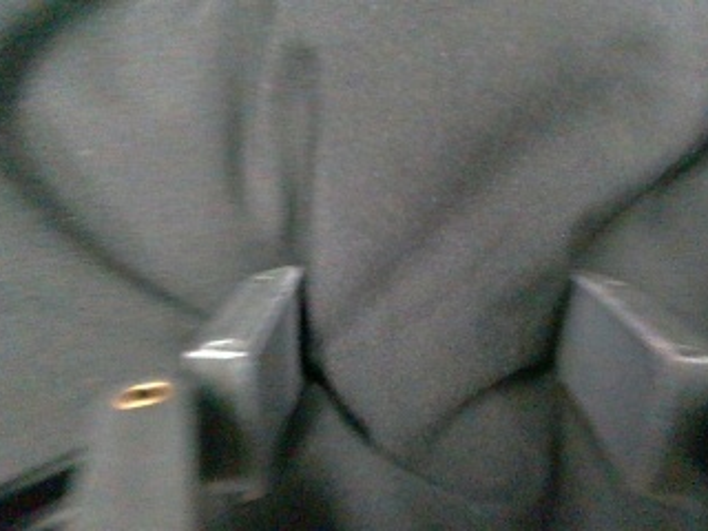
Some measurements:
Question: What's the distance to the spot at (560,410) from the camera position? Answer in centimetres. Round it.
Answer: approx. 9 centimetres

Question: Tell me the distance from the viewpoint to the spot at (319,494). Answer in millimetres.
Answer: approx. 87 millimetres

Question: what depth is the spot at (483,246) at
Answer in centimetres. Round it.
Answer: approx. 9 centimetres

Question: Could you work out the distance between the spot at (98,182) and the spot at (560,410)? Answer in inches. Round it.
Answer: approx. 4 inches

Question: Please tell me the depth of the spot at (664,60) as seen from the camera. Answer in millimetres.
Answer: approx. 91 millimetres

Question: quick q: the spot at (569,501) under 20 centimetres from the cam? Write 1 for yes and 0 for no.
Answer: 1

